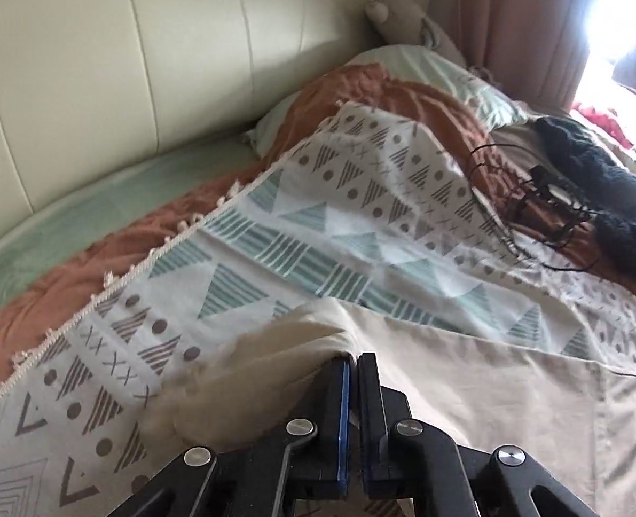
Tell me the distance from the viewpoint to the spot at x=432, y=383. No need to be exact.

around 10 inches

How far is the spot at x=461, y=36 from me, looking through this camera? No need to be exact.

around 40 inches

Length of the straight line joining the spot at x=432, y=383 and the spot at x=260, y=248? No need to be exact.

around 9 inches

